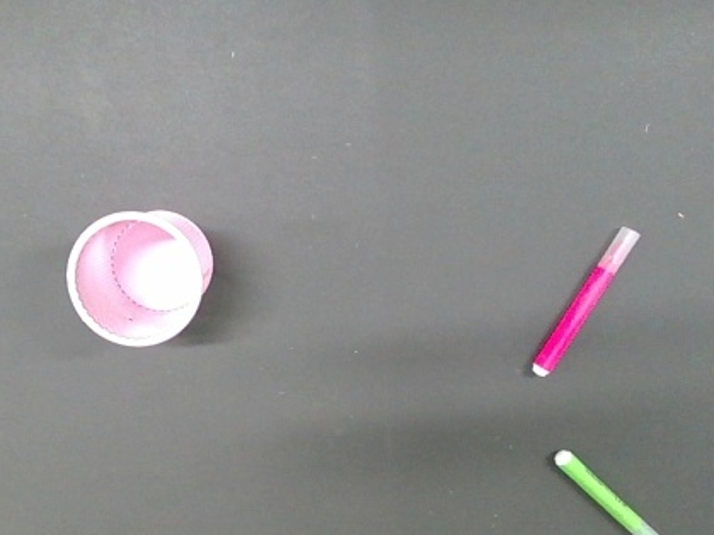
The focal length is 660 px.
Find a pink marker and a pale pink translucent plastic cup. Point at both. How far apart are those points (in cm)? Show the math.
Pink marker: at (598, 281), depth: about 52.0 cm
Pale pink translucent plastic cup: at (140, 268), depth: about 52.9 cm
Difference in the image plane: about 36.4 cm
Depth difference = 52.9 - 52.0 = 0.9 cm
Distance = sqrt(difference in the image plane^2 + depth difference^2) = sqrt(36.4^2 + 0.9^2) = 36.4 cm
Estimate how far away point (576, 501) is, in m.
0.579
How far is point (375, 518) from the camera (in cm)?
58.6
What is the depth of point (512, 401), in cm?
55.6
